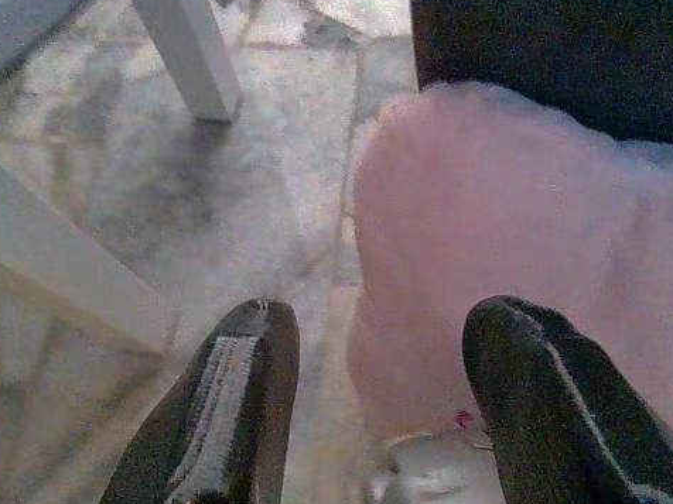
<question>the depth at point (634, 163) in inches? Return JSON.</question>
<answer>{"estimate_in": 10.8}</answer>
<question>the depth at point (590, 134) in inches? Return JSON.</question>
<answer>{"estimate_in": 10.8}</answer>
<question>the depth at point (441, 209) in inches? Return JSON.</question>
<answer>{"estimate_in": 11.2}</answer>
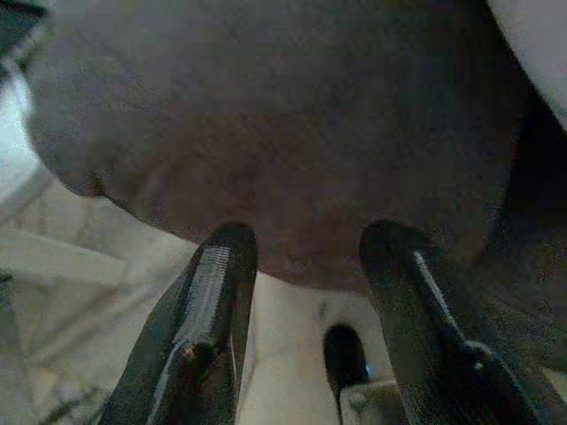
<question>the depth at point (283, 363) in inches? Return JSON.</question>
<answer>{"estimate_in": 26.7}</answer>
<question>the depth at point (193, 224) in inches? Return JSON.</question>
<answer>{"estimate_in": 7.7}</answer>
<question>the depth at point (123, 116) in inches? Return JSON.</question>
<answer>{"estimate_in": 6.7}</answer>
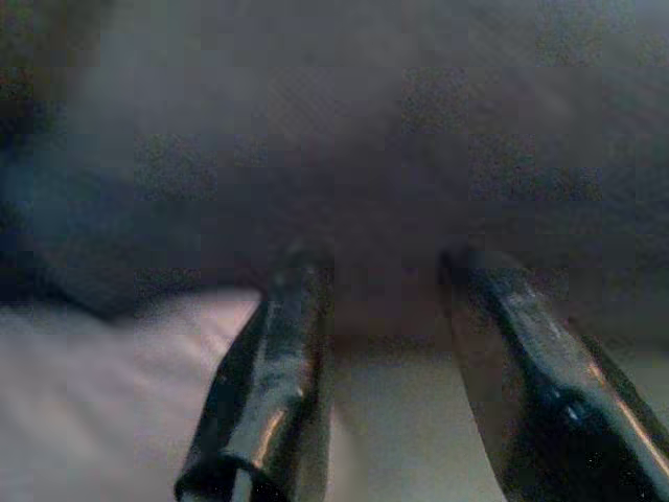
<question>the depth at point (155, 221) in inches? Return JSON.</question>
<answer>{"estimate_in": 9.2}</answer>
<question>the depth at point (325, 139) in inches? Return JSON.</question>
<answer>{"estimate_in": 8.6}</answer>
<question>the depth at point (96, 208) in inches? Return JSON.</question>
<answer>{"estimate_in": 9.0}</answer>
